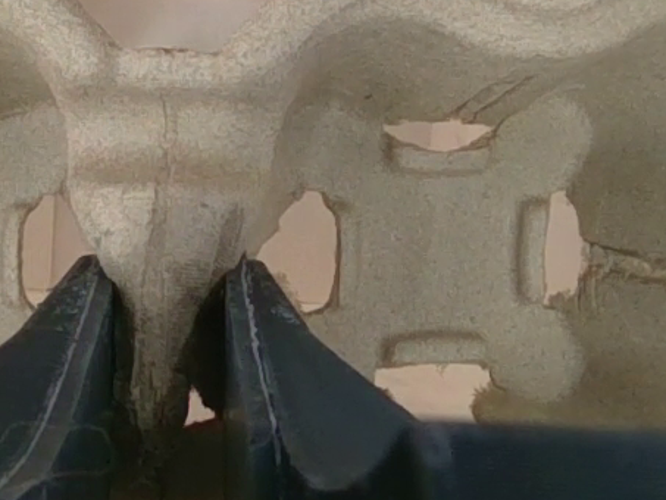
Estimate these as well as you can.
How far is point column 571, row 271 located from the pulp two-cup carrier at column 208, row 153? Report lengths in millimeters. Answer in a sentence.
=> Taking depth into account, point column 571, row 271 and the pulp two-cup carrier at column 208, row 153 are 88 millimeters apart.
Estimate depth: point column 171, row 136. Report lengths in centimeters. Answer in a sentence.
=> The estimated depth of point column 171, row 136 from the camera is 12.5 centimeters.
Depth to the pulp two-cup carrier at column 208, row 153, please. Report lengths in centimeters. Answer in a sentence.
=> The pulp two-cup carrier at column 208, row 153 is at a depth of 12.7 centimeters.
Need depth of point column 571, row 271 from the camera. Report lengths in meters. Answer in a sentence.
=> The range from the camera to point column 571, row 271 is 0.188 meters.
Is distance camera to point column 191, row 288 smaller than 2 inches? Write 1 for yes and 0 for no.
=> 0
